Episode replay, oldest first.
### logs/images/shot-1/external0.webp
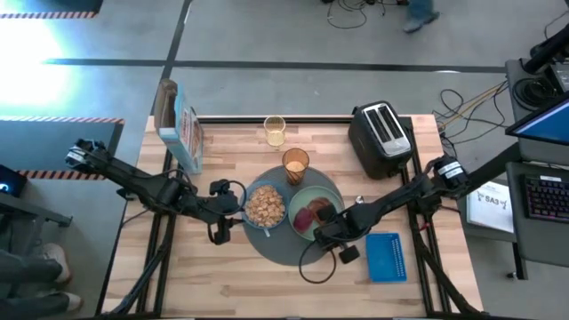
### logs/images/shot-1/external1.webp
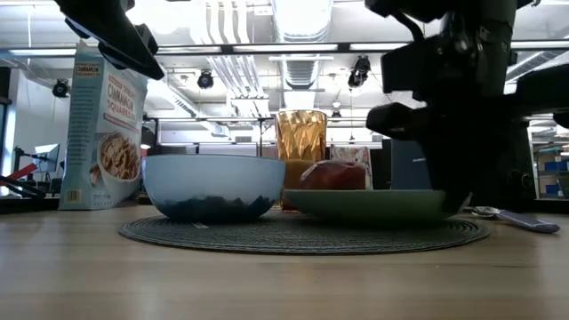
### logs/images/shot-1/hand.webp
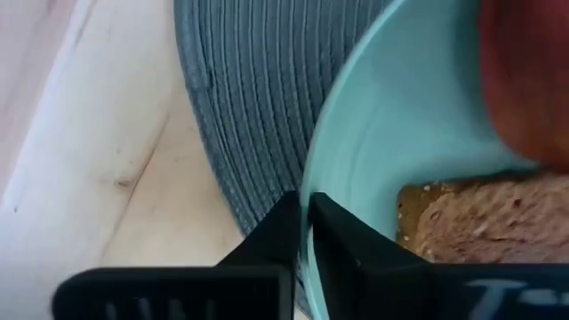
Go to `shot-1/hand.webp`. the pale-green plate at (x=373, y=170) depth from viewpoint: 13 cm.
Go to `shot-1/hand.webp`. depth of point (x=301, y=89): 12 cm.
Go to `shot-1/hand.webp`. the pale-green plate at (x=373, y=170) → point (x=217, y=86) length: 8 cm.
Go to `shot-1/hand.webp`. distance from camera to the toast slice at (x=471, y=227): 12 cm.
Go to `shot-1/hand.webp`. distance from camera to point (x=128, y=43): 12 cm.
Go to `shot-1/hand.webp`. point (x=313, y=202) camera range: 10 cm.
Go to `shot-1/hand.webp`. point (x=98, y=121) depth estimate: 12 cm.
